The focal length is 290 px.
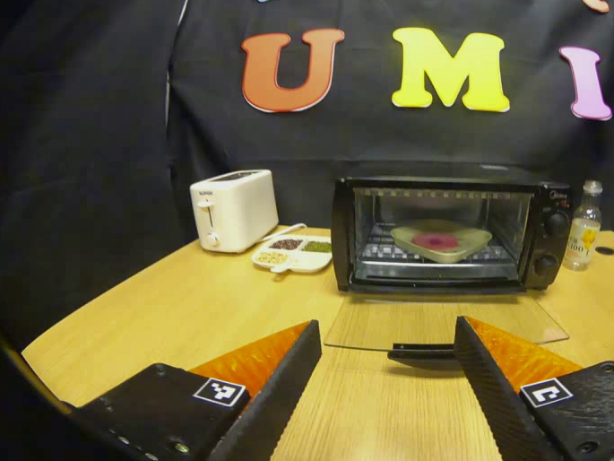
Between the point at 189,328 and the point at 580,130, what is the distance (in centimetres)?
103.2

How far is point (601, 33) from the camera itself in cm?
30.4

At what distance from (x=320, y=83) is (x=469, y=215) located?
54.7 centimetres

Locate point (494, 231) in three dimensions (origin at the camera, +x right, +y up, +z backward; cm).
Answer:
(33.7, -1.0, -44.1)

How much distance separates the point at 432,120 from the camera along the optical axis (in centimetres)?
63.7

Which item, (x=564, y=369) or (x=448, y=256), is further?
(x=448, y=256)

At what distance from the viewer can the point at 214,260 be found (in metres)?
0.56

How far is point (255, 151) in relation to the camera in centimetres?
78.0

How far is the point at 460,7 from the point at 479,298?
87.2 cm

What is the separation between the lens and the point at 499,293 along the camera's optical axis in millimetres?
342

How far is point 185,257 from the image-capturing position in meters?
0.57

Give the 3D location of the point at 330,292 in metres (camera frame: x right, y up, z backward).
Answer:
(0.032, -0.108, -0.429)

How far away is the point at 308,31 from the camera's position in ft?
2.08

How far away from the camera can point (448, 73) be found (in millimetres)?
586

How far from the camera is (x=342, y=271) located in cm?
40.0

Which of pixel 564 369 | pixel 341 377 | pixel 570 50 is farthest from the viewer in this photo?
pixel 570 50

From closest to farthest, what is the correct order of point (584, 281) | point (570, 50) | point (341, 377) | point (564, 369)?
point (564, 369), point (341, 377), point (584, 281), point (570, 50)

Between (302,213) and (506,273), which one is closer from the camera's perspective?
(506,273)

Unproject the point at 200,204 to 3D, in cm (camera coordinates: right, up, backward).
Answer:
(-21.3, 5.2, -53.5)

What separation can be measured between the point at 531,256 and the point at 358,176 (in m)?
0.28

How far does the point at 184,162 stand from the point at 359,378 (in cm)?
82.6

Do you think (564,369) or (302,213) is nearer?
(564,369)

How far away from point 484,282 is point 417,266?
0.10 m
